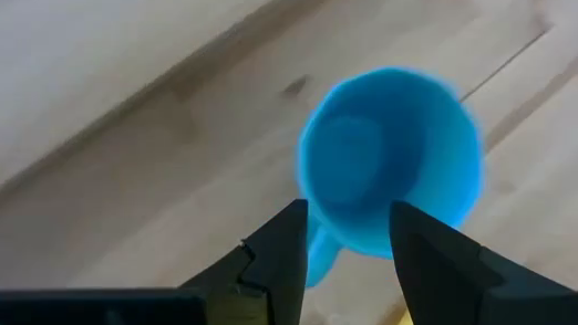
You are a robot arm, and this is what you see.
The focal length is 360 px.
more distant of the mug @ x=390, y=160 / the point at x=101, y=86	the mug @ x=390, y=160
the point at x=333, y=129 depth value	0.24 metres
the point at x=199, y=2 distance to camera	0.19 metres
depth at the point at x=319, y=33	0.25 metres
measured distance the point at x=49, y=232 to the mug @ x=390, y=160	0.21 metres
